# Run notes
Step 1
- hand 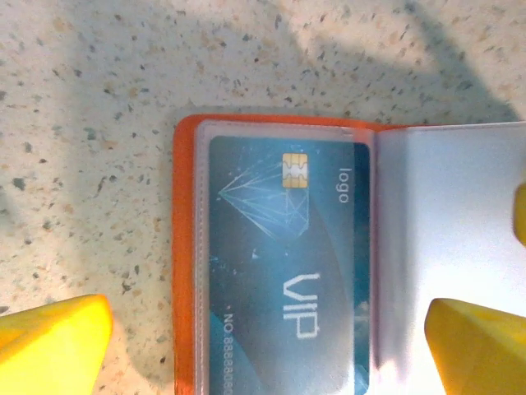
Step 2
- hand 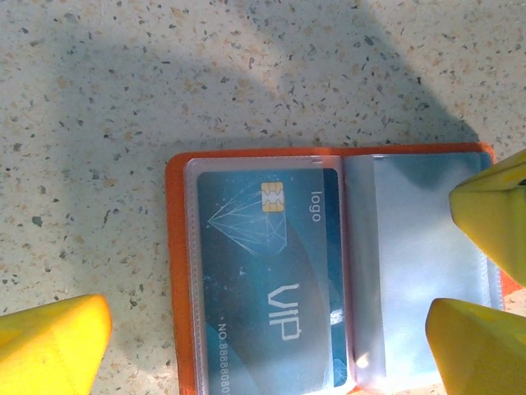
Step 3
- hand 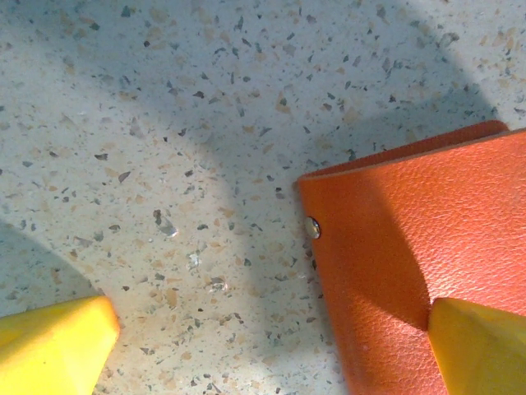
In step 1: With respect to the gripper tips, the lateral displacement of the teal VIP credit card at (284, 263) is 5 millimeters right.
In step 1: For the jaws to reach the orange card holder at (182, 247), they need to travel 27 millimeters left, 12 millimeters up and 16 millimeters forward.
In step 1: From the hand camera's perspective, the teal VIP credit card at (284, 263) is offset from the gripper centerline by 9 millimeters up.
